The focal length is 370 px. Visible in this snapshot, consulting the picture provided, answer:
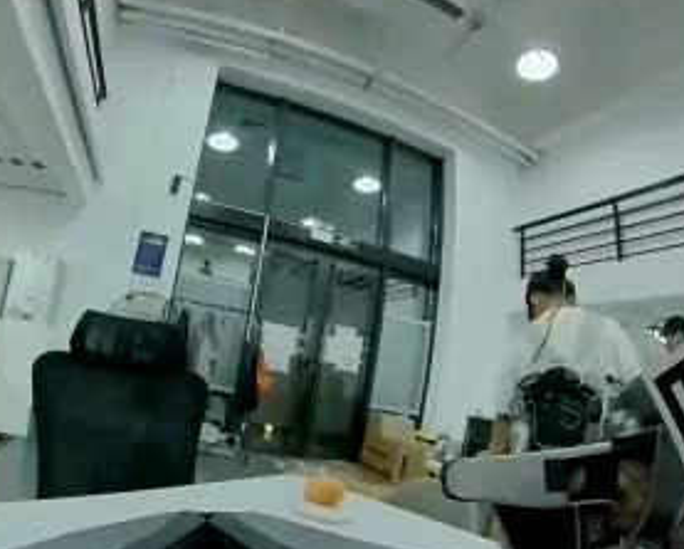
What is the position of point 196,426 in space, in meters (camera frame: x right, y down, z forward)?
(-0.422, 0.466, 1.008)

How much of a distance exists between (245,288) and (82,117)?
2501mm

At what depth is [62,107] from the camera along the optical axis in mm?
2006

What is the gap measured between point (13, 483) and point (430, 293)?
512.2 cm

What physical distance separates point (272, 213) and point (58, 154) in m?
2.615

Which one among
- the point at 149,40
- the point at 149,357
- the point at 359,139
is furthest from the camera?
the point at 359,139

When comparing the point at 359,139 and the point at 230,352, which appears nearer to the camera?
the point at 230,352

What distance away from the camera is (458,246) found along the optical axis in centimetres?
511.7

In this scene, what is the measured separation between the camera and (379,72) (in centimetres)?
487.4

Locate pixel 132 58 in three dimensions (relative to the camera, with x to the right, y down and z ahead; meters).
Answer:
(-2.370, -2.819, 3.850)

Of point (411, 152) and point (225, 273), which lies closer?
point (225, 273)

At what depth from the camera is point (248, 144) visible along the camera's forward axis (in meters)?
4.630

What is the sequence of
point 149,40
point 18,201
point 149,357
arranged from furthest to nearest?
point 149,40
point 18,201
point 149,357

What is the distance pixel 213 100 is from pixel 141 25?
140.5 cm

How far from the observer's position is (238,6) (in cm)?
428.7

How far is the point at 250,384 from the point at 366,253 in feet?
7.457

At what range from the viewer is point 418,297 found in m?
5.201

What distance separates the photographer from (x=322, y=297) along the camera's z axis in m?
4.653

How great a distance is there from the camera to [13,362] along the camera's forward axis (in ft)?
7.767

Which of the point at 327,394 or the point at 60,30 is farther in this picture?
the point at 327,394

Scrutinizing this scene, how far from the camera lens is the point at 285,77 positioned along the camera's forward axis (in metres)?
4.750

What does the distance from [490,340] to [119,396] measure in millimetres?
4776

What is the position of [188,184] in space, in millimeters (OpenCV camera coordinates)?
(-1653, -1061, 3914)
